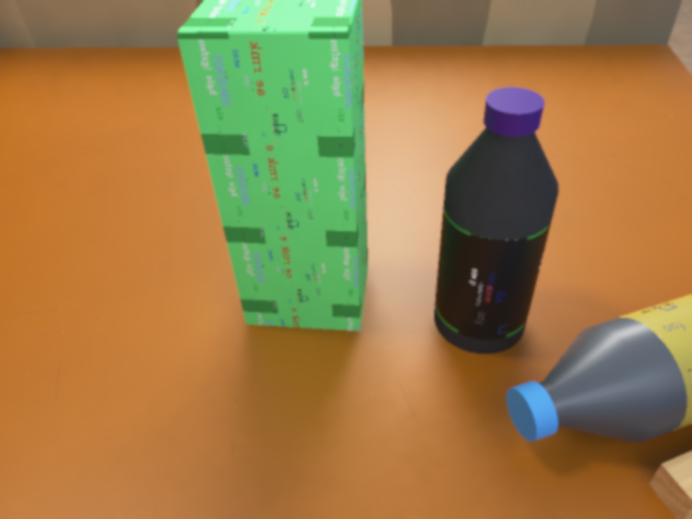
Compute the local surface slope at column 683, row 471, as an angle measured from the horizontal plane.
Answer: 0 deg
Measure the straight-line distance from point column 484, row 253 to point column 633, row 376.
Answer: 10.1 cm
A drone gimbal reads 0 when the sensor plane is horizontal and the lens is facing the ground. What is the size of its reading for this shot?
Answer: 48 deg
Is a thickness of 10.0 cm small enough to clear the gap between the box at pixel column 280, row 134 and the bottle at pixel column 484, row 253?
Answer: no
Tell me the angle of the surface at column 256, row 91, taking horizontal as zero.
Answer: 90 deg
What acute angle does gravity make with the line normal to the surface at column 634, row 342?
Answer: 2 deg
